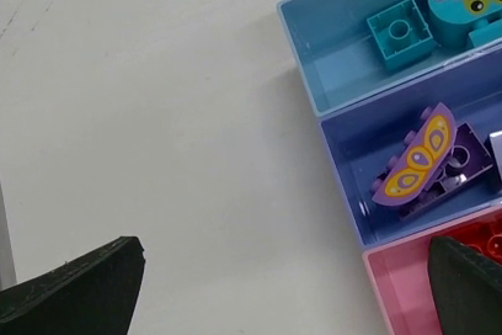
If you ran np.flipud on the photo, which side would the purple-blue container located at x=489, y=89 appear on, left or right?

right

If each half of the frame held a separate inventory, which half's inventory, right or left, would be missing the purple-blue container located at x=489, y=89?

left

Would the pink tray located at x=396, y=266 appear on the left or right if this photo were shown mirrored?

left

